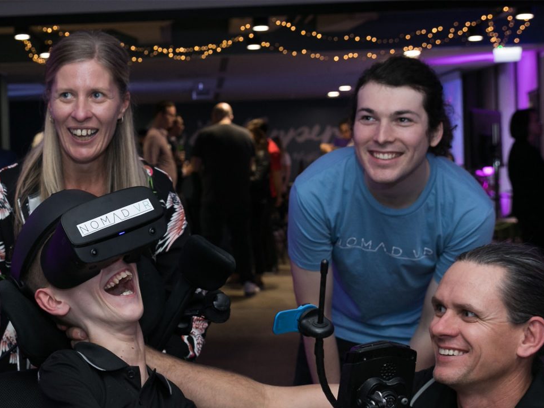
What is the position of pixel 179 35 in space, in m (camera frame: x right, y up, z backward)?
(-1.00, 1.82, -8.42)

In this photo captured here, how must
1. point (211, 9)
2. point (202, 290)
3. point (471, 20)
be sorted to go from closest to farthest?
point (202, 290) → point (211, 9) → point (471, 20)

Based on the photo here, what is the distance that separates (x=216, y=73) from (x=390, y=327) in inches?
397

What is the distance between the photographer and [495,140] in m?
9.09

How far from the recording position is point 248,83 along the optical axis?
1315 cm

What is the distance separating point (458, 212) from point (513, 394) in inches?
19.8

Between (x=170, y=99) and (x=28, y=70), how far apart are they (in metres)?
5.50

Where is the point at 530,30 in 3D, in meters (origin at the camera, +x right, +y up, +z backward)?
(2.82, 1.90, -8.58)

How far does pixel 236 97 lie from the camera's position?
1572cm

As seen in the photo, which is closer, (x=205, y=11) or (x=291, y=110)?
(x=205, y=11)

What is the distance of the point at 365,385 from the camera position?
1019 millimetres

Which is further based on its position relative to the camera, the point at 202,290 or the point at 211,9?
the point at 211,9

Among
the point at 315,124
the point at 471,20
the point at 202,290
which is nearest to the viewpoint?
the point at 202,290

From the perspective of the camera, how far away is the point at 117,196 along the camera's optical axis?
1056mm

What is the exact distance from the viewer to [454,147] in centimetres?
1392

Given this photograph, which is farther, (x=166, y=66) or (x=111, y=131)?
(x=166, y=66)

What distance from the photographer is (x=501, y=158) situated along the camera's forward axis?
1008 centimetres

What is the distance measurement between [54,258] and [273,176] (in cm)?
646

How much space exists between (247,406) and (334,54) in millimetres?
7646

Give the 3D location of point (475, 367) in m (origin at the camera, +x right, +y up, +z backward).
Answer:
(0.37, -0.29, -1.41)

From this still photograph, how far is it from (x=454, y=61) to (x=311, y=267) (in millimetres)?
9712

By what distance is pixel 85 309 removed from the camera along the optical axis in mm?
1185

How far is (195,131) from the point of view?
16.1m
